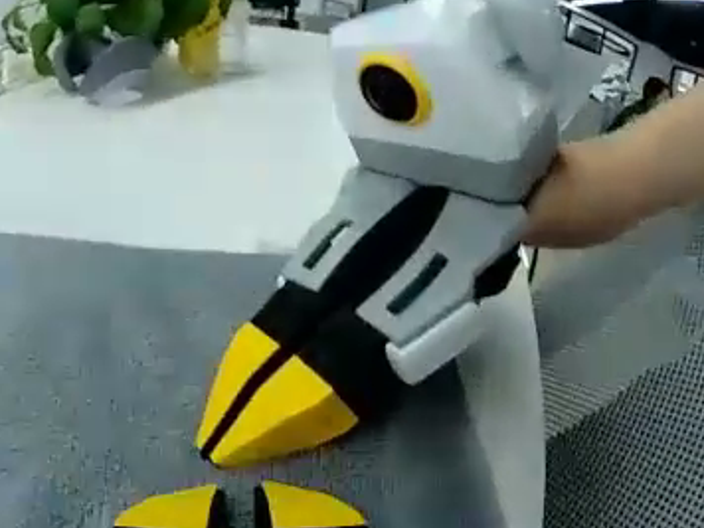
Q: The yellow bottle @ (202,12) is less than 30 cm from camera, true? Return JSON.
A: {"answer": false}
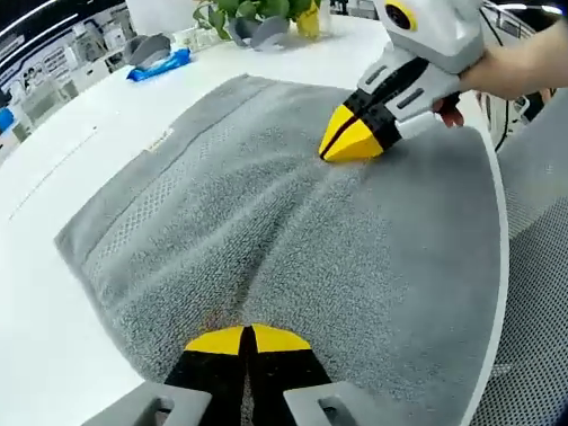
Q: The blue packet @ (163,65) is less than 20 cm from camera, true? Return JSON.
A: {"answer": false}
